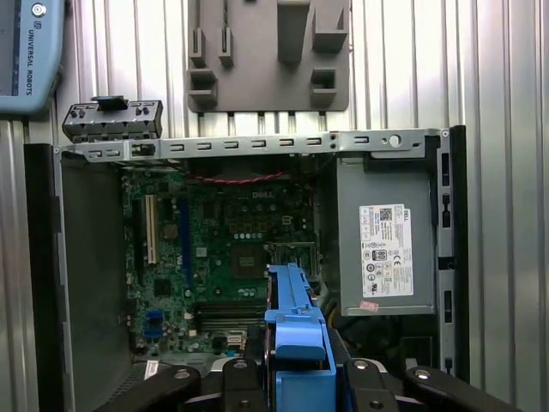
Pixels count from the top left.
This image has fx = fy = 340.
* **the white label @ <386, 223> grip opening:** 4 cm.
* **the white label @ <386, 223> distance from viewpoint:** 28 cm.
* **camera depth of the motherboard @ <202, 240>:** 43 cm.
